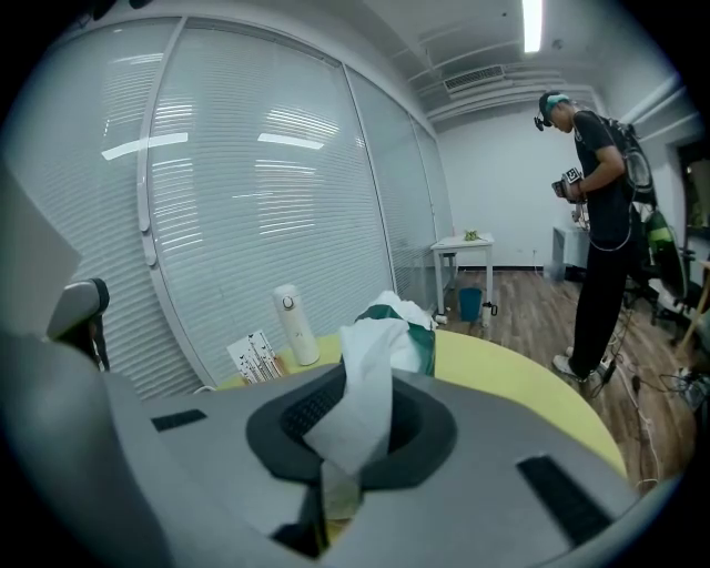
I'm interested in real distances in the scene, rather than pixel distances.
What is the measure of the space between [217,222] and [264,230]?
0.502 ft

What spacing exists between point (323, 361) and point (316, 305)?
0.327 meters

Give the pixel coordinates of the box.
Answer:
(405, 330)

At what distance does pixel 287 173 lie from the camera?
565 mm

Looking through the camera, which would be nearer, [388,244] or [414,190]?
[388,244]

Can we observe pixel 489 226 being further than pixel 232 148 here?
Yes

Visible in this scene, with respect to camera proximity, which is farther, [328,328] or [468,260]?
[468,260]

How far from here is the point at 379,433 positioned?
0.265 feet

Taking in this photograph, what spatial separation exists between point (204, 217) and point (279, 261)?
27.8cm

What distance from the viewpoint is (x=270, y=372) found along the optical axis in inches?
12.21

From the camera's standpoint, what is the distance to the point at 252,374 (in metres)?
0.283

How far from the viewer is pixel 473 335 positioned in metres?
1.146

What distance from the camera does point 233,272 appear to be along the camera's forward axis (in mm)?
450

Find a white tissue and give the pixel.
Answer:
(363, 388)

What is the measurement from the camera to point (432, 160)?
5.774ft

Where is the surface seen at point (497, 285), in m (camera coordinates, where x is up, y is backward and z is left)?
(-0.043, -1.719, -1.768)

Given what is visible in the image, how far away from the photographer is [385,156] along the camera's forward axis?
1019mm

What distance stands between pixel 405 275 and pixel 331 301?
662 mm

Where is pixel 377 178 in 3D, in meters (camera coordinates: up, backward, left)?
(0.653, -0.945, -0.139)
